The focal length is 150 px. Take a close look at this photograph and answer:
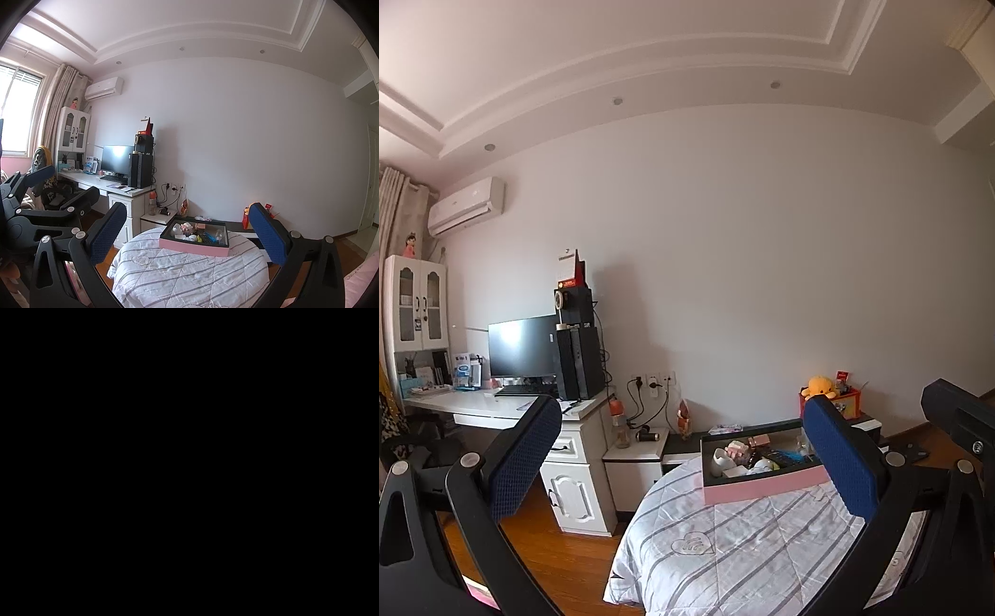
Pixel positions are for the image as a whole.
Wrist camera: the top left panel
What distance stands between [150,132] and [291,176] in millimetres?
1752

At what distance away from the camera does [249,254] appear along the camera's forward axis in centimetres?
46.8

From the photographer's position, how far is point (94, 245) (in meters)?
0.062

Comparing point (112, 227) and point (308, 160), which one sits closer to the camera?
point (112, 227)

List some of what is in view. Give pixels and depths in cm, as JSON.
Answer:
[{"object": "quilted bed", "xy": [189, 273], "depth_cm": 37.2}]

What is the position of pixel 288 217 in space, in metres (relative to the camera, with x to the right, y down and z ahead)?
(1.274, 0.690, 1.395)

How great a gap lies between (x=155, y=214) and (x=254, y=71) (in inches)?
87.12

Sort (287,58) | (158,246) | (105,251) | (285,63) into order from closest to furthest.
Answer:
(105,251), (158,246), (287,58), (285,63)

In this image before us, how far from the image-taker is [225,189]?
5.209 feet

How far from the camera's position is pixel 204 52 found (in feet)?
5.206

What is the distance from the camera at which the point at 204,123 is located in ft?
5.479

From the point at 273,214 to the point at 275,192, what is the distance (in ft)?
0.913

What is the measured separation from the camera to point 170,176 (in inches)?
67.91

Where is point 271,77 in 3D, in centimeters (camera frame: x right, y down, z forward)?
(116.6, -116.1, 149.6)

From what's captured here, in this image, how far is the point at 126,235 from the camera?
4.153 ft

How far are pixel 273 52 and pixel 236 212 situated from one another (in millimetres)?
2115

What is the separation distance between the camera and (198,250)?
1.601 feet

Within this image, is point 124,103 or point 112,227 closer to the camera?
point 112,227
